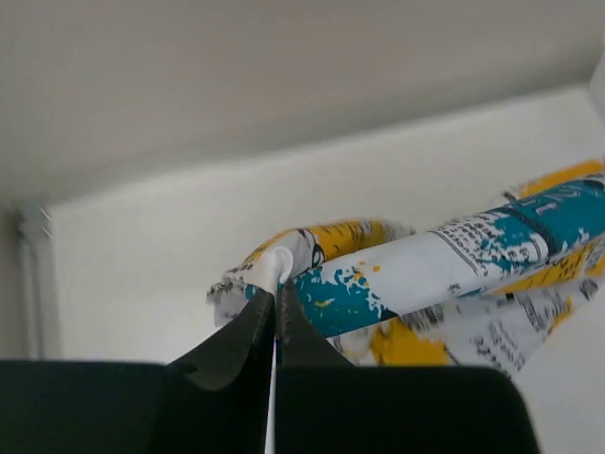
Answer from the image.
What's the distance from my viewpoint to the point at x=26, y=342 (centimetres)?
Roughly 55.9 cm.
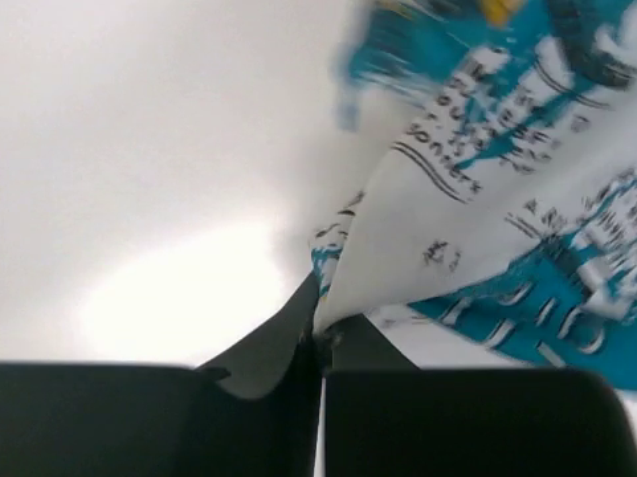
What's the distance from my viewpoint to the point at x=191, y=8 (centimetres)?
Roughly 27.7 cm.
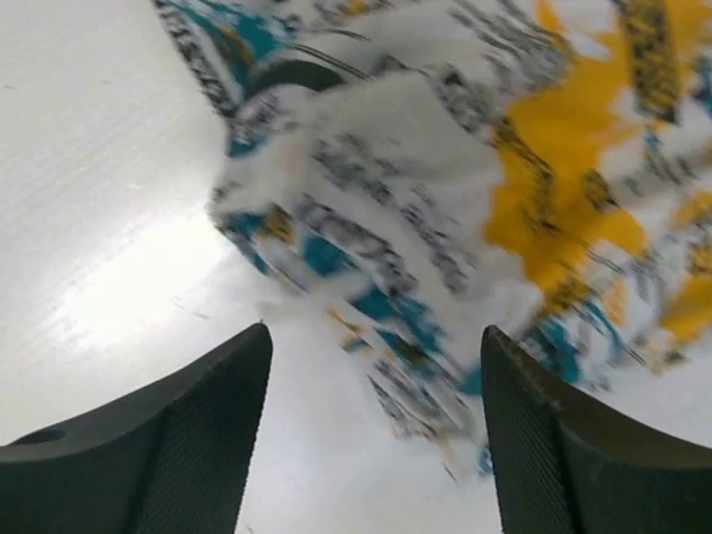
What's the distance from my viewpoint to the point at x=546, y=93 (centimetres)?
Roughly 21.1 cm.
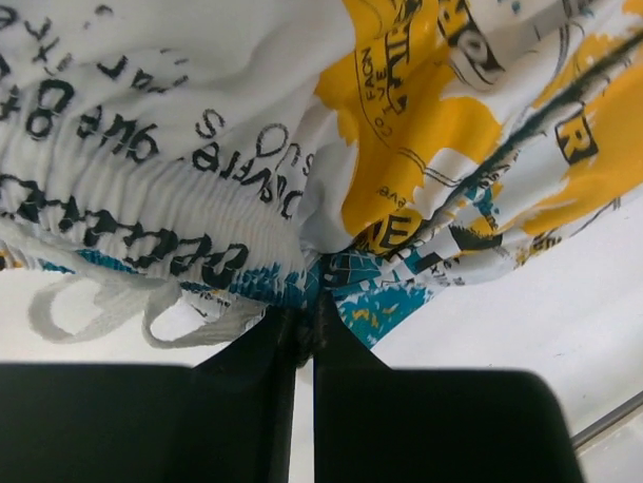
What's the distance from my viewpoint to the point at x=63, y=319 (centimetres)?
Roughly 15.6 cm.
